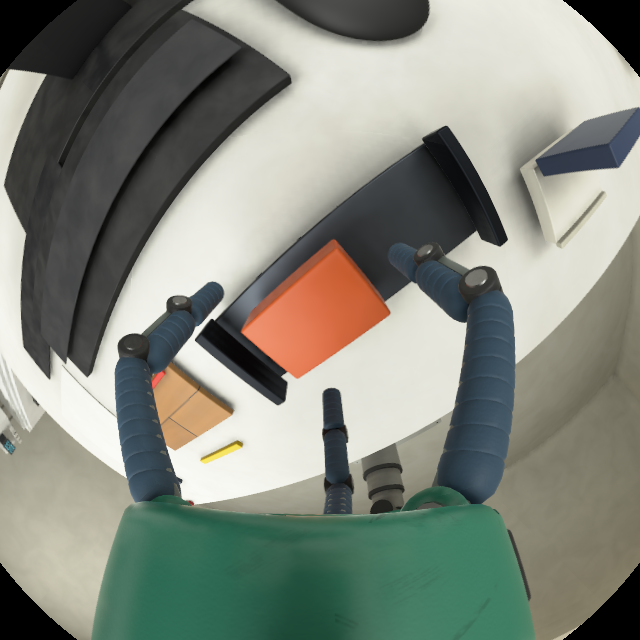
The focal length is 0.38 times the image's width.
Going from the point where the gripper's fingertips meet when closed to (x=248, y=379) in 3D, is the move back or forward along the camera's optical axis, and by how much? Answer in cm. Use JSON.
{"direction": "forward", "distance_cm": 3.5}

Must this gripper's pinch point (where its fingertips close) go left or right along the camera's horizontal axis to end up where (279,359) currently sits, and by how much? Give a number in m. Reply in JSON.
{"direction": "left", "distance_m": 0.026}

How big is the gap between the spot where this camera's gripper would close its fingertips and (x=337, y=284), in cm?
3.2

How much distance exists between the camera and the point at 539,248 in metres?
0.205

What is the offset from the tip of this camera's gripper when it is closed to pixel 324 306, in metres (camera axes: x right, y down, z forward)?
(0.007, -0.009, -0.009)

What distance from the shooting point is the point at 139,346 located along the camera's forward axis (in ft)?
0.254

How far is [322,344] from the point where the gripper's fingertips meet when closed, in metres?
0.019

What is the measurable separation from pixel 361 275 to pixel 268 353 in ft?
0.286

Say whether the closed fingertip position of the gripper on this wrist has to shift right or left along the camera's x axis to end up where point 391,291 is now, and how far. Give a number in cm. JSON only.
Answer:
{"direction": "right", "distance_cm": 6.6}

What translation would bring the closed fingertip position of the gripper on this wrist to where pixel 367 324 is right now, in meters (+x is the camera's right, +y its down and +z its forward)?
(0.037, 0.003, -0.002)

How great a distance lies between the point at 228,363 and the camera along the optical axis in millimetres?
194

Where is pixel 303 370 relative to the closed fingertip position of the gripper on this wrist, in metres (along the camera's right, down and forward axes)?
(-0.009, 0.039, 0.016)

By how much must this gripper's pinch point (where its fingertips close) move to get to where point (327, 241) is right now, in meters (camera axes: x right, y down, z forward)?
(0.010, -0.062, 0.016)

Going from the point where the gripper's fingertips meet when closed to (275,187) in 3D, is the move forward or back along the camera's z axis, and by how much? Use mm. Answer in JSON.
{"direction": "forward", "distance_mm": 20}

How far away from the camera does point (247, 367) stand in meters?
0.203

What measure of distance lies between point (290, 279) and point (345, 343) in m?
0.060

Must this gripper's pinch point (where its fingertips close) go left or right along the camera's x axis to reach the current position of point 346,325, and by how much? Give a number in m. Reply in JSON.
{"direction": "right", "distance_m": 0.022}

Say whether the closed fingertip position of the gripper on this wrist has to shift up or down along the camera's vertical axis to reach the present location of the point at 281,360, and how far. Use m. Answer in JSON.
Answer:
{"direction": "down", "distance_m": 0.030}

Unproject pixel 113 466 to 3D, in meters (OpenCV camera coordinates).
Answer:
(-0.737, 0.523, 0.524)

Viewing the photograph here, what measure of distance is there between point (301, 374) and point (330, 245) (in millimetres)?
99
